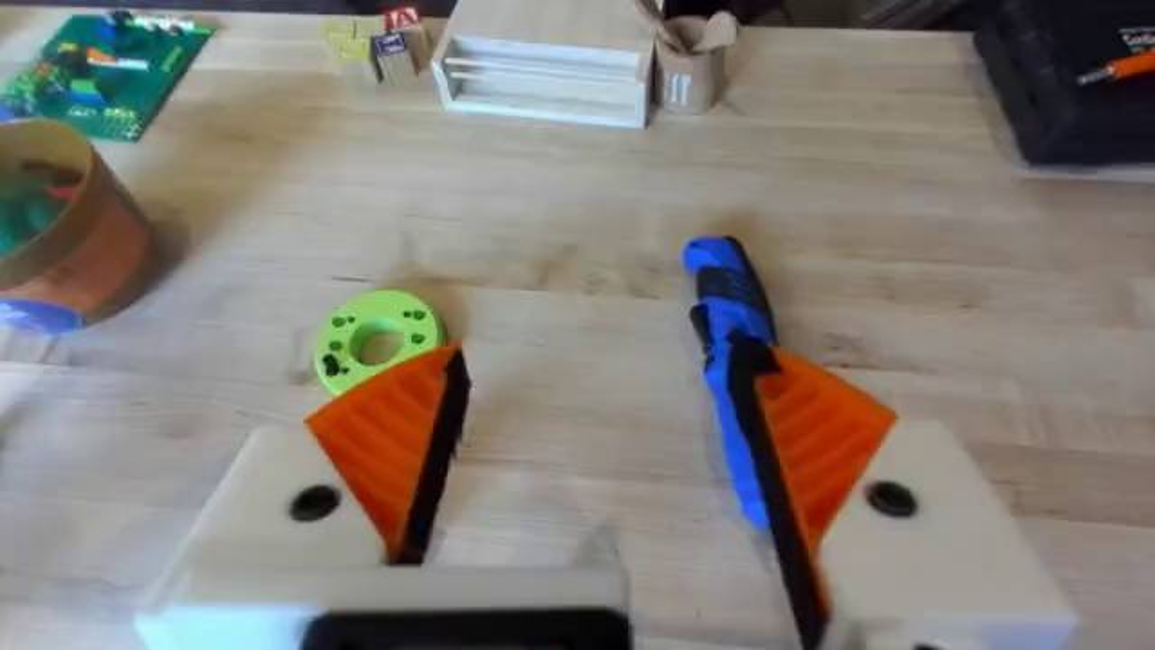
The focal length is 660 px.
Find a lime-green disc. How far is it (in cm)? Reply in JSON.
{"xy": [383, 313], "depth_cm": 47.4}
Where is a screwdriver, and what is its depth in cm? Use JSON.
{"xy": [1128, 65], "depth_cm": 48.8}
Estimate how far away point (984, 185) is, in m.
0.531
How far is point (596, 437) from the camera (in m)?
0.442
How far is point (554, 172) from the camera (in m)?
0.557
